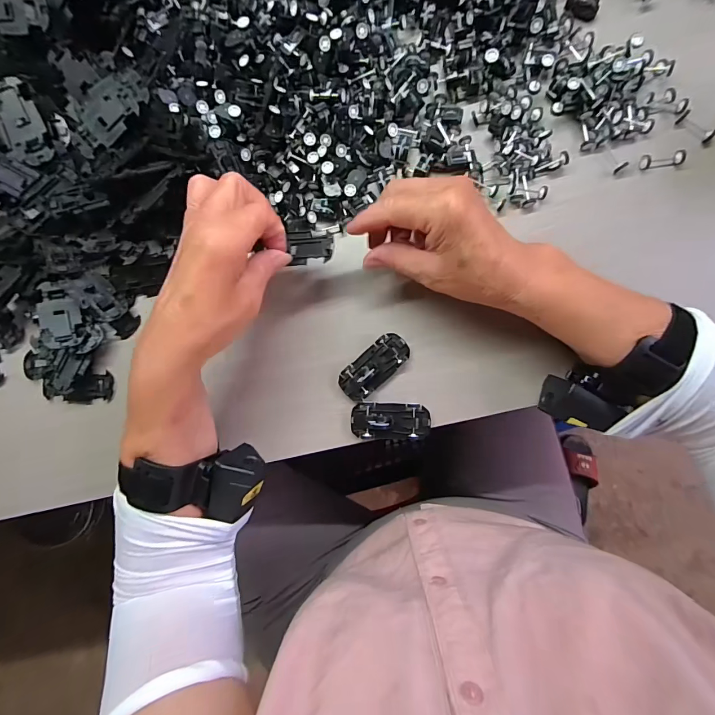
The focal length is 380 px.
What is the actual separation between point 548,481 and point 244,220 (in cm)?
49.0

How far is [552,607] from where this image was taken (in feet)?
0.790

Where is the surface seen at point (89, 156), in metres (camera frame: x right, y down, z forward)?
(-0.227, -0.171, 0.323)

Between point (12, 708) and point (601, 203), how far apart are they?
170.2 cm

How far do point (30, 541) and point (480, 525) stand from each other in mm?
1305

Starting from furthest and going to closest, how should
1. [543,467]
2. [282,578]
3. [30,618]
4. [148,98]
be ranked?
[30,618]
[543,467]
[282,578]
[148,98]

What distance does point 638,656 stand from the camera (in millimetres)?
202

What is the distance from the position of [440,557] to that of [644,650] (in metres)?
0.141

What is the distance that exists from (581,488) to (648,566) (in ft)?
0.788

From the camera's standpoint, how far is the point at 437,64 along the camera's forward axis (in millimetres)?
326

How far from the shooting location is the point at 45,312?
322mm

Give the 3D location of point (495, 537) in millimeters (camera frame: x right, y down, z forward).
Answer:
(122, 159, 336)

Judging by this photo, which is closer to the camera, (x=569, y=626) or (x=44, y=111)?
(x=569, y=626)

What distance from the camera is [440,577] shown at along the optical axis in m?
0.292

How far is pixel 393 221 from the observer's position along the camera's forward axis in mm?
255

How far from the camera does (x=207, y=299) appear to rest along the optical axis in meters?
0.231

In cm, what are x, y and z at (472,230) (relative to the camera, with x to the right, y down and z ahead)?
(7.3, -8.0, 23.9)

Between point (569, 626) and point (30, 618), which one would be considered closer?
point (569, 626)

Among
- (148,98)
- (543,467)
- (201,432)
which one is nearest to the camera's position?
(201,432)

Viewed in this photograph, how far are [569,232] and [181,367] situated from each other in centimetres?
32.4

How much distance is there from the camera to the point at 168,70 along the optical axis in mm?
323

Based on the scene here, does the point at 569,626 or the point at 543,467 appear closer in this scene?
the point at 569,626

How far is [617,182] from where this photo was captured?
1.033ft
